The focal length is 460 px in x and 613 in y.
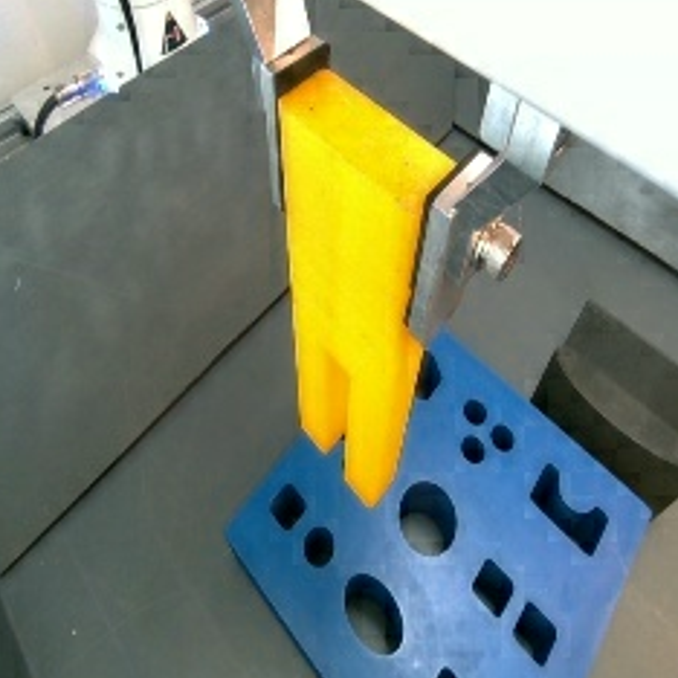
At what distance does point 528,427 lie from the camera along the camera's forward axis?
0.366 m

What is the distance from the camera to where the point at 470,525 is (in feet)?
1.087

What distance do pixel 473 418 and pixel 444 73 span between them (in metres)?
0.371

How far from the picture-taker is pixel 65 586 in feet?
1.179

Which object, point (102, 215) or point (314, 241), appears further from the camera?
point (102, 215)

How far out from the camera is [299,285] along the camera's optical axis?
171mm

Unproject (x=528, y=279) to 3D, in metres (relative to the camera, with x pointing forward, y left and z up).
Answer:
(0.508, -0.211, 0.050)

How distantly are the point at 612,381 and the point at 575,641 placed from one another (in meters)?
0.223

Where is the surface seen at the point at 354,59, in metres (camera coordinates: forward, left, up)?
(0.500, -0.018, 0.233)

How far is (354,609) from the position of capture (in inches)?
13.68

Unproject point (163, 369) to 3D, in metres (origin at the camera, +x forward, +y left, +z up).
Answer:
(0.426, 0.166, -0.022)

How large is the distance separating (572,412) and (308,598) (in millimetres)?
247

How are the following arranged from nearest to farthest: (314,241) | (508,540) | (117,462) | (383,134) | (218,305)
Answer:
(383,134)
(314,241)
(508,540)
(117,462)
(218,305)

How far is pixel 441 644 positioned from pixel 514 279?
1.044 ft

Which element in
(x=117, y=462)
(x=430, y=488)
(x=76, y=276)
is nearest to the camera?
(x=430, y=488)

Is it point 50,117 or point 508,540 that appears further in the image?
point 50,117

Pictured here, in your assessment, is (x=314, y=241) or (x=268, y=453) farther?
(x=268, y=453)

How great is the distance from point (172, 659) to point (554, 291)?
454 mm

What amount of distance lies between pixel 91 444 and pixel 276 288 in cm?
21.2

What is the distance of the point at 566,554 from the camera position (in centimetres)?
32.2

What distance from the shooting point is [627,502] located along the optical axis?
339 millimetres

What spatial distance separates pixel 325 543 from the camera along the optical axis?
346mm

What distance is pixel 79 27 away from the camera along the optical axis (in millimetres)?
624
